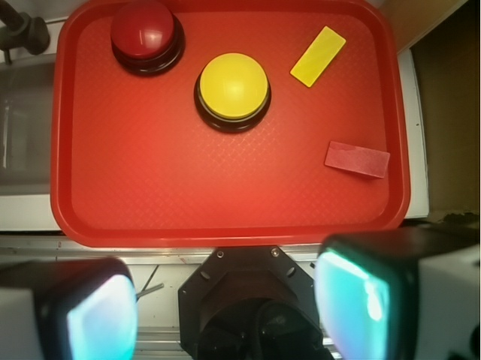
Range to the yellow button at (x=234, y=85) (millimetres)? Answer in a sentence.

From the lens, the yellow button at (x=234, y=85) is about 258 millimetres away.

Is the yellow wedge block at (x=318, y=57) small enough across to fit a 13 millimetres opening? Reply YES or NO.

NO.

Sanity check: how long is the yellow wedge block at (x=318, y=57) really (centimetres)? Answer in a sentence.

Judging from the image, the yellow wedge block at (x=318, y=57) is about 6.8 centimetres long.

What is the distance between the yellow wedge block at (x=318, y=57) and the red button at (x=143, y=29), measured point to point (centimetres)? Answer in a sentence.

The distance of the yellow wedge block at (x=318, y=57) from the red button at (x=143, y=29) is about 20.3 centimetres.

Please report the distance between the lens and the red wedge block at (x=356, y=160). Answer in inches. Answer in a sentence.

Measured from the camera, the red wedge block at (x=356, y=160) is 11.0 inches away.

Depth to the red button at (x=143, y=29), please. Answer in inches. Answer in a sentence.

Along the camera's viewing axis, the red button at (x=143, y=29) is 10.5 inches out.

